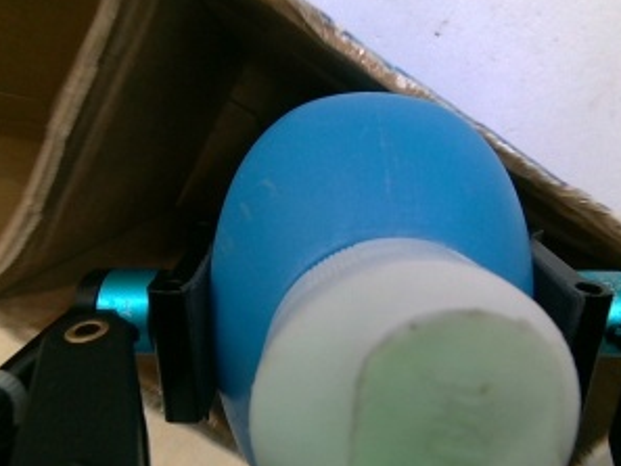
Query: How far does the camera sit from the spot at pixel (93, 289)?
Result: 9.0 cm
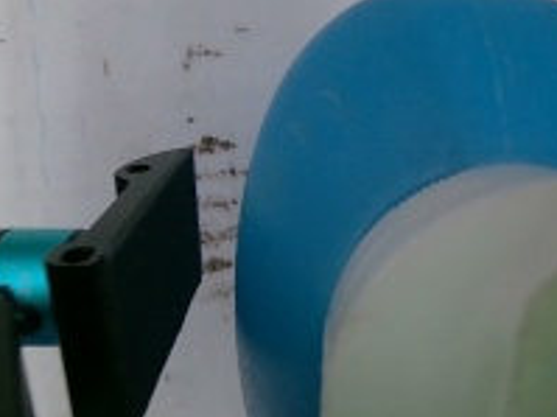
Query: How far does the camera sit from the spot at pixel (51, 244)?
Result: 9.0 cm
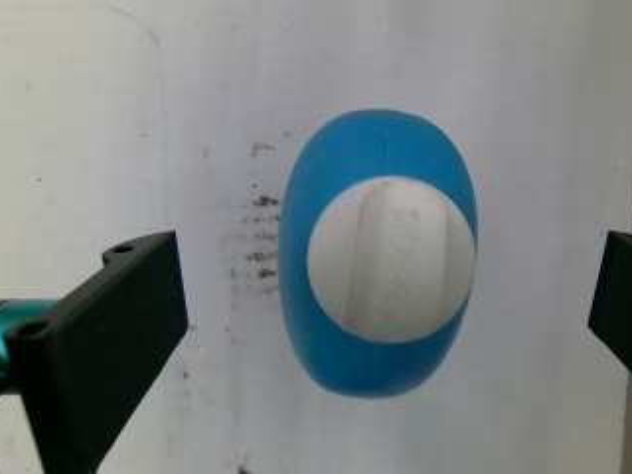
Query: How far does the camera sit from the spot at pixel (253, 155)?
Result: 26.9 cm
